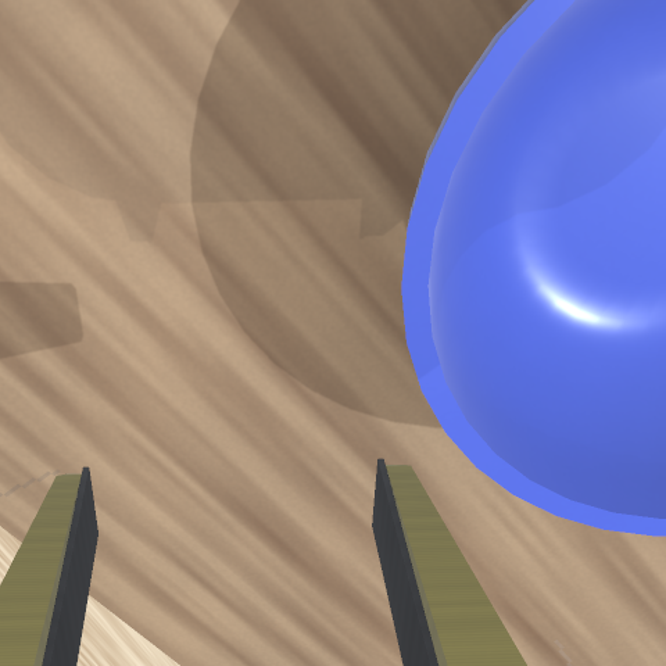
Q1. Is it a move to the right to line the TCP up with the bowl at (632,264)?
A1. yes

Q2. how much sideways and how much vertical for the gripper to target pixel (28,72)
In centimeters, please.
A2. 2.6 centimetres left, then 3.2 centimetres up

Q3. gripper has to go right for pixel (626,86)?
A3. yes

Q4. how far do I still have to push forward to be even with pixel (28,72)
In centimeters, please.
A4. approx. 4.6 centimetres

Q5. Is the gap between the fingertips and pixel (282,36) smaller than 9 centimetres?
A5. yes

